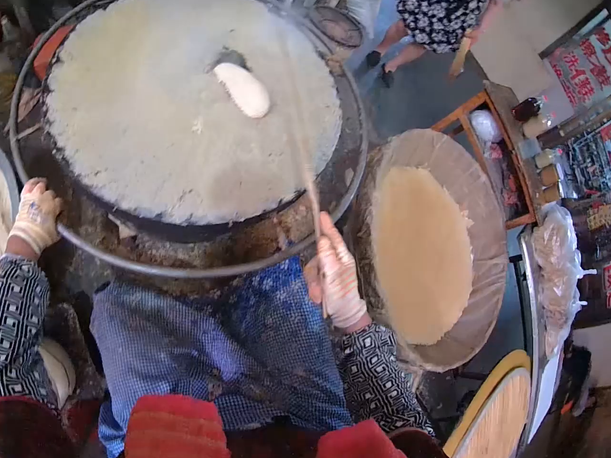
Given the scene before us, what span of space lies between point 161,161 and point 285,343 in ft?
1.258

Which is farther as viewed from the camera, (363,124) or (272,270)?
(363,124)

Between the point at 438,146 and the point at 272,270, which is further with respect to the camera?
the point at 438,146

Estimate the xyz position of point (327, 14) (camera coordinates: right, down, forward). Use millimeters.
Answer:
(142, -897, 1006)

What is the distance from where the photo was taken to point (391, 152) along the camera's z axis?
776 millimetres

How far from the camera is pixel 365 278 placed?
711mm

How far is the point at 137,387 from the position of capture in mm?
388

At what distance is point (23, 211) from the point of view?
0.999ft

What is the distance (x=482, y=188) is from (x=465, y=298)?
438mm

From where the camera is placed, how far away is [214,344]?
521 millimetres

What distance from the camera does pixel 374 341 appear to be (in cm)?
40.8

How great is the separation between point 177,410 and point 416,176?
0.965 m

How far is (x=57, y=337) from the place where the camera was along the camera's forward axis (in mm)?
535

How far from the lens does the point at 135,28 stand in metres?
0.427

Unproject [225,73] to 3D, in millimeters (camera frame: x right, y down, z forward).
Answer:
(-144, -302, 495)

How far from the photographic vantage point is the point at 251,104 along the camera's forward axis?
1.665 ft

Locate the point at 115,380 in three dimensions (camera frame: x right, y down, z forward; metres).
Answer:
(-0.315, 0.282, 0.388)

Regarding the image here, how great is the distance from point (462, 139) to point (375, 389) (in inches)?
59.24

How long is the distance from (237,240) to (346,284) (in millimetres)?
615

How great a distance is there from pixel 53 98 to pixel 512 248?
5.122ft
